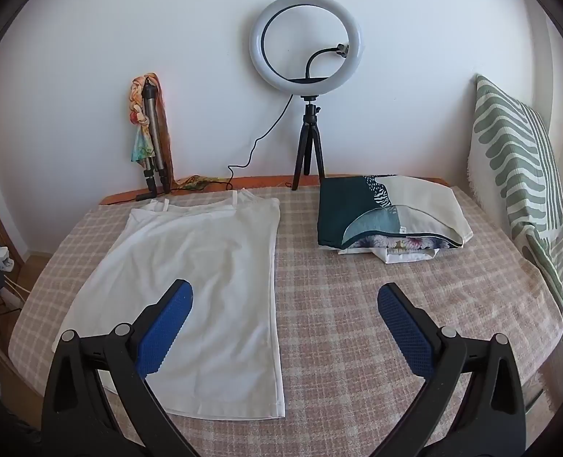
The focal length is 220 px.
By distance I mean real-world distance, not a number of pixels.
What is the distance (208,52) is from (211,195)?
1.197ft

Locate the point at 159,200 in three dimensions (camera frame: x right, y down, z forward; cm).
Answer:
(-32.1, -7.0, 52.6)

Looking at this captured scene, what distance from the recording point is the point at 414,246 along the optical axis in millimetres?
310

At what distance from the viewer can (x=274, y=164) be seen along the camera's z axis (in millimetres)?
592

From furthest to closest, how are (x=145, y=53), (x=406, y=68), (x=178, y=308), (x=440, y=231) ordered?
(x=406, y=68)
(x=145, y=53)
(x=440, y=231)
(x=178, y=308)

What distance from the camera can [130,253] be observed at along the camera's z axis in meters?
0.35

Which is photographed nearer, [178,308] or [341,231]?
[178,308]

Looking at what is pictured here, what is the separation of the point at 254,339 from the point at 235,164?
46.9 cm

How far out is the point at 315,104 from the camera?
494 millimetres

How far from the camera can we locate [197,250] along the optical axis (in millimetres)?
364

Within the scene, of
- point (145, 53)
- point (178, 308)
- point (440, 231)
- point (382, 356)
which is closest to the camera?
point (178, 308)

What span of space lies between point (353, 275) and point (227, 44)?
56.2 centimetres

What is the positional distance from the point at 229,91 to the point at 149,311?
0.54m

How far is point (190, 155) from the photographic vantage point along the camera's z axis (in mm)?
560

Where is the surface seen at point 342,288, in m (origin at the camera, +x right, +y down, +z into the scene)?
(0.085, 0.085, 0.300)

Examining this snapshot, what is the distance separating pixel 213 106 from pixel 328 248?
1.440 ft

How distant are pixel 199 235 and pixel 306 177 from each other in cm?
33.3

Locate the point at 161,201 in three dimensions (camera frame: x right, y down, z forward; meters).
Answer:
(-0.314, -0.068, 0.523)

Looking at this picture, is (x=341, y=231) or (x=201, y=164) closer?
(x=341, y=231)

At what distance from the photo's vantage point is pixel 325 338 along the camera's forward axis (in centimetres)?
24.2

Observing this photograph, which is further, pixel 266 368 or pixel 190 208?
pixel 190 208

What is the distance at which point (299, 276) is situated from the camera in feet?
1.05

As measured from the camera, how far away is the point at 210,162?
579 mm
